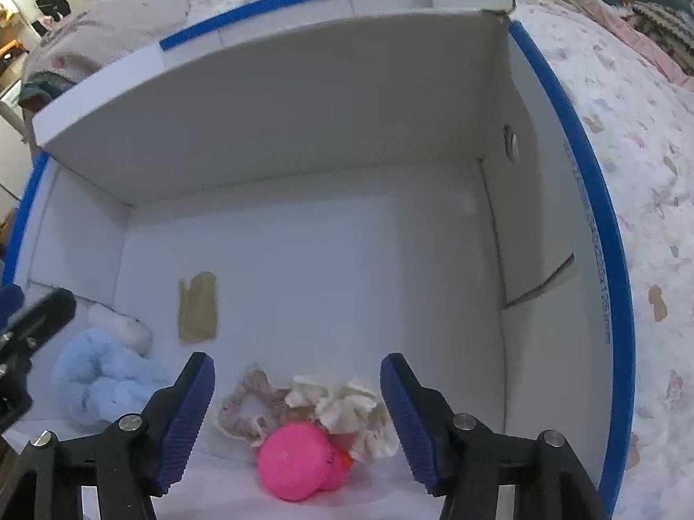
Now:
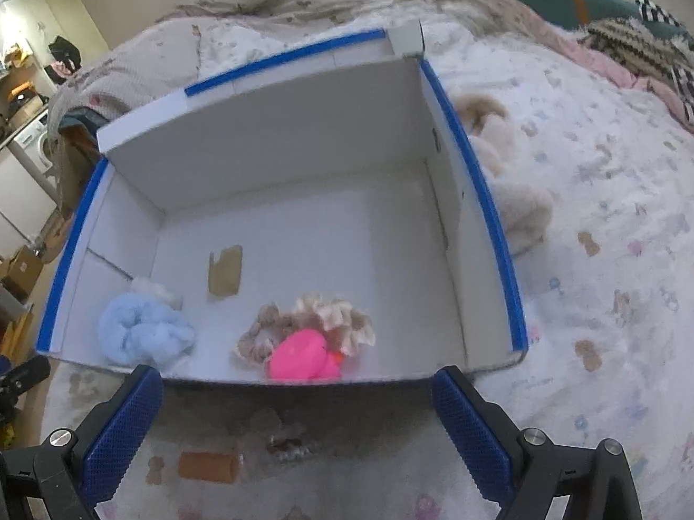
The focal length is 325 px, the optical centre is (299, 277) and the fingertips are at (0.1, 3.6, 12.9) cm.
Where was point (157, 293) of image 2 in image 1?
[119, 332]
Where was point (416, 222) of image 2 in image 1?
[465, 253]
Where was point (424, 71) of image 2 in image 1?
[514, 36]
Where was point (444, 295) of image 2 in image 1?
[495, 369]
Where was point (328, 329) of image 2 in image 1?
[336, 433]
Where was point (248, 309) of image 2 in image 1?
[230, 363]
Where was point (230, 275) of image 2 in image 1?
[203, 316]
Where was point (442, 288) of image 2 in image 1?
[491, 360]
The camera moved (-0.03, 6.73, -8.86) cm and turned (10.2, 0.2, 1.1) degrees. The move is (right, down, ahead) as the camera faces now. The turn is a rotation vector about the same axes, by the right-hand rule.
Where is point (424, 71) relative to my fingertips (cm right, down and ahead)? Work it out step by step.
Match in image 1: (514, 36)
Lens distortion: too large to triangulate
Depth by eye ≈ 19.4 cm
Right of the camera ≈ 9.3 cm
Down from the camera ≈ -15.4 cm
Offset = (right, down, depth) − fingertips = (9.3, -15.4, 19.4) − (0.1, 3.6, 12.9) = (9.2, -19.0, 6.5) cm
If I closed now, would that point be between the fingertips? no
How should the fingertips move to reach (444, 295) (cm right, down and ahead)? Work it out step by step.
Match in image 1: (495, 369)
Lens distortion: too large to triangulate
Depth by eye ≈ 24.0 cm
Right of the camera ≈ 11.5 cm
Down from the camera ≈ 1.4 cm
Offset = (right, down, depth) − fingertips = (11.5, 1.4, 24.0) − (0.1, 3.6, 12.9) = (11.4, -2.2, 11.1) cm
If I closed now, would that point be between the fingertips? no
